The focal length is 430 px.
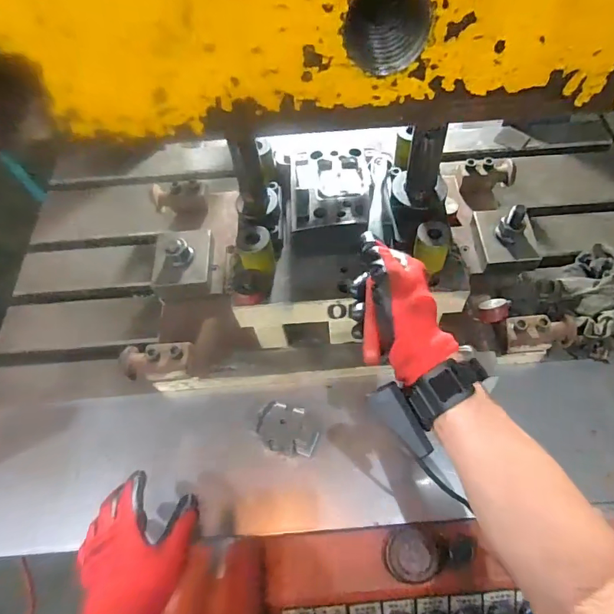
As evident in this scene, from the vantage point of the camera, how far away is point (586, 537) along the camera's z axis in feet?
0.869

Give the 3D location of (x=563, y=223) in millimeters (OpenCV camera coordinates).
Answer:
(466, -147, 760)

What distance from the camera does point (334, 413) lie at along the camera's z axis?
1.851ft

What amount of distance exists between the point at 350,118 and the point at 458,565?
495 millimetres

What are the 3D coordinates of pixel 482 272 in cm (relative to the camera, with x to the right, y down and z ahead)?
(26.1, -4.8, 62.2)

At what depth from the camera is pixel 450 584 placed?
0.455 meters

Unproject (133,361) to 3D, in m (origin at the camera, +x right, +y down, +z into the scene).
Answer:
(-0.228, 0.076, 0.581)

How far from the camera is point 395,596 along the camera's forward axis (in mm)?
464

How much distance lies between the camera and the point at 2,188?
71.69 inches

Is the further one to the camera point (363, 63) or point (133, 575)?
point (133, 575)

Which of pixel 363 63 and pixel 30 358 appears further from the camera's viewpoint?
pixel 30 358

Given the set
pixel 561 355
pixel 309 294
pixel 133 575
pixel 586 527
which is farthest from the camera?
pixel 561 355

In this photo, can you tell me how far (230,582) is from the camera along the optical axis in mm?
448

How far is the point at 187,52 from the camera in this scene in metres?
0.172

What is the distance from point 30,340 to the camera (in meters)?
0.674

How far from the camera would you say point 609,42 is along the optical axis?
0.166 meters

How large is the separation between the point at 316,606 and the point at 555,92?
21.14 inches

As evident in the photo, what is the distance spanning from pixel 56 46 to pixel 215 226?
1.927ft

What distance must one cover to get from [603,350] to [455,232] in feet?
0.911

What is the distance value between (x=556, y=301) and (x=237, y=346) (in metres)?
0.480

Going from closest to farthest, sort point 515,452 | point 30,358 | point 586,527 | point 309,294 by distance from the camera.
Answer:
point 586,527, point 515,452, point 309,294, point 30,358

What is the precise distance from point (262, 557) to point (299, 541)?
0.153 feet

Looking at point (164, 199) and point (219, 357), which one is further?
point (164, 199)
